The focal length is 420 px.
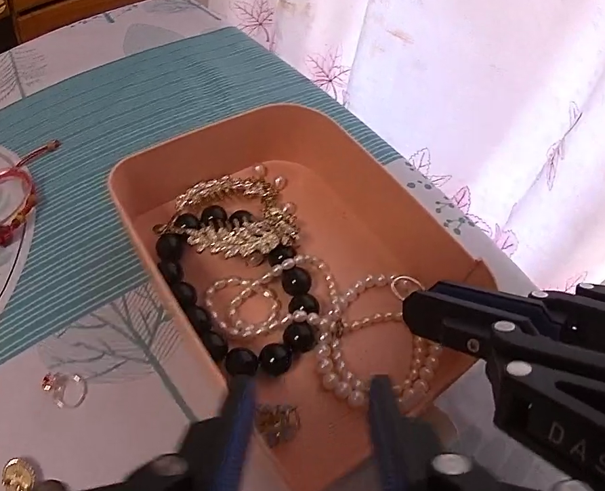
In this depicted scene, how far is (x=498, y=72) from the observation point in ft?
1.046

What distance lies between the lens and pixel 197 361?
0.191 meters

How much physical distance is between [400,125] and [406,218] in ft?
0.753

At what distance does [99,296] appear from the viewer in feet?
0.664

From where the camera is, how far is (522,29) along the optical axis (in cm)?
28.1

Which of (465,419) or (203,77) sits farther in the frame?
(203,77)

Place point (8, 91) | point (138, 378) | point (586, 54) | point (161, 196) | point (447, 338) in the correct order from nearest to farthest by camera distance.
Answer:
point (447, 338) → point (138, 378) → point (161, 196) → point (586, 54) → point (8, 91)

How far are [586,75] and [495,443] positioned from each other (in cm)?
29.9

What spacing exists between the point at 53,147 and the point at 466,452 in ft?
1.069

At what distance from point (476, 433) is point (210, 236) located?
0.172 metres

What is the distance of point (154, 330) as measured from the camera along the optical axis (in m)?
0.197

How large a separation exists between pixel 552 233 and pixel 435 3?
21.7 centimetres

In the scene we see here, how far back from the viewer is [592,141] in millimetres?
241

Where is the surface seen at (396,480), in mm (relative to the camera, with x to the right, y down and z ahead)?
(19, 46, 72)

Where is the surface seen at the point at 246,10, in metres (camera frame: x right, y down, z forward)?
(-0.095, -0.399, 0.621)

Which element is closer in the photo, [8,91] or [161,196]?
[161,196]

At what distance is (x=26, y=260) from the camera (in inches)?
8.14

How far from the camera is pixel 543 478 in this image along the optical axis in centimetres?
17.4

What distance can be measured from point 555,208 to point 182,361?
289 mm

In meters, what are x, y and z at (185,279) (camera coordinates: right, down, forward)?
(-0.061, 0.017, 0.211)

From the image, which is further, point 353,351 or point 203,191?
point 203,191

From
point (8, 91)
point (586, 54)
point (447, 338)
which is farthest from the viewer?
point (8, 91)

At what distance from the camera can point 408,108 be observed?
0.391 metres
